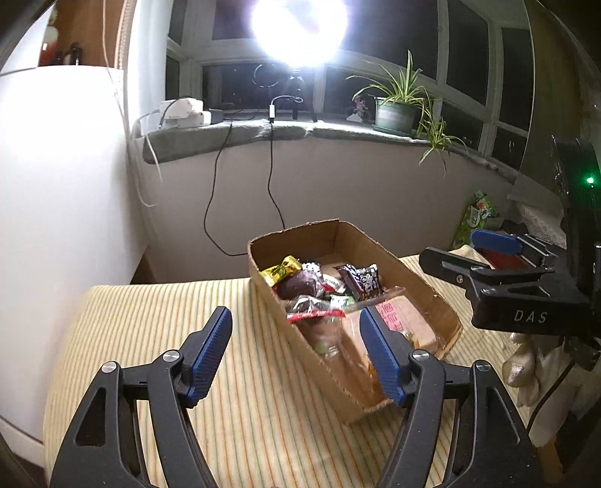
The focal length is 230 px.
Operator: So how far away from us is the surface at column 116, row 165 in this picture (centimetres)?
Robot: 39.9 cm.
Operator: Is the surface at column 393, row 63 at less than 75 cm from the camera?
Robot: No
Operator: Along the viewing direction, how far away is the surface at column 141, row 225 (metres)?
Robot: I'd say 0.552 m.
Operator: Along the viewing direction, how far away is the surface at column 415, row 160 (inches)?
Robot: That's 24.3 in.
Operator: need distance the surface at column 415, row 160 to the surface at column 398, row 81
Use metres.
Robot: 0.291 m or so.
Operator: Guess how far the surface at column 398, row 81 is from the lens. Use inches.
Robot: Depth: 22.3 in.
